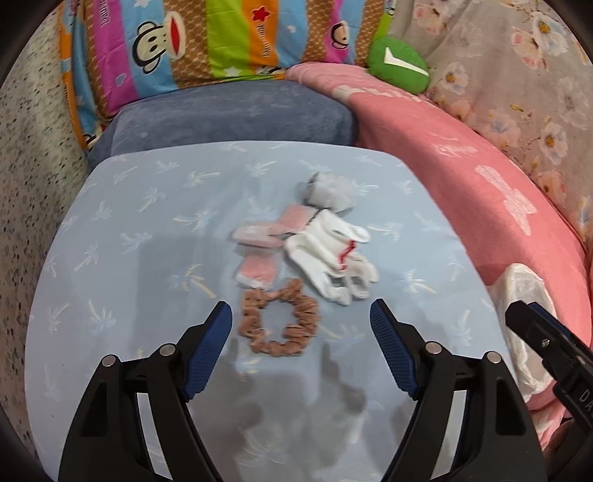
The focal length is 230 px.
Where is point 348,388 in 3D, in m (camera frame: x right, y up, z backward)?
(0.041, -0.127, -0.167)

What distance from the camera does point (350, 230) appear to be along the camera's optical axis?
0.900 feet

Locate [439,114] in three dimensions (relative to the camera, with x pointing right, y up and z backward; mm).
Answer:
(560, 522, -695)

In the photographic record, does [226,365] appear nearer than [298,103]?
Yes

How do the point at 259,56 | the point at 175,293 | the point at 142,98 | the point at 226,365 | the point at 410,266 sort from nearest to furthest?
the point at 226,365, the point at 175,293, the point at 410,266, the point at 142,98, the point at 259,56

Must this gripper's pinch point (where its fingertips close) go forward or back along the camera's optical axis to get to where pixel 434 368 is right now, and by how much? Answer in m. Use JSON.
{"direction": "back", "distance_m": 0.070}

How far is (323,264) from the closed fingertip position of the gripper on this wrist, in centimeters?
9.9

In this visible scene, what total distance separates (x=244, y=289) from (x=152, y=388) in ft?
0.534

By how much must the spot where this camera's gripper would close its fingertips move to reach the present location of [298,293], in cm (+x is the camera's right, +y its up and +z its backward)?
(-0.3, -1.1, -7.6)

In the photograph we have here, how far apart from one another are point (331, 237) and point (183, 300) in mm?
168

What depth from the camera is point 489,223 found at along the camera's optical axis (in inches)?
14.22

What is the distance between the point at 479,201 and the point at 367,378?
430 mm

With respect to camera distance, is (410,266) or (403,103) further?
(403,103)

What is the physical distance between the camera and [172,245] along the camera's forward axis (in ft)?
0.748

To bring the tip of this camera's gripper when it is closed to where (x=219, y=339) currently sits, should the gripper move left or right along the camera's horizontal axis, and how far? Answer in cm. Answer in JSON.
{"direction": "left", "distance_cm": 3.7}

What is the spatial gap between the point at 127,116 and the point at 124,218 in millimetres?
458

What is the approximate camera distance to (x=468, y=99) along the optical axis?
70.0cm

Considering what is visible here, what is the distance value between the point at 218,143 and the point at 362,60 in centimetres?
98.1

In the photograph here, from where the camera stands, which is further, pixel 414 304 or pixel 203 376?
pixel 414 304

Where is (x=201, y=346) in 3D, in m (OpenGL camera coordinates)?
(-0.039, -0.040, -0.076)

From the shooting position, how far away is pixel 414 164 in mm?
494

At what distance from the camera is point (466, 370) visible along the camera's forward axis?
0.061 m

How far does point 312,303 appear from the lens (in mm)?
199

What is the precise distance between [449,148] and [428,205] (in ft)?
0.797

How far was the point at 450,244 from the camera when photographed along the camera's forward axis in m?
0.299

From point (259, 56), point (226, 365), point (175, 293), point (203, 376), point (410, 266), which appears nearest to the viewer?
point (203, 376)

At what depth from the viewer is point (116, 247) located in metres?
0.211
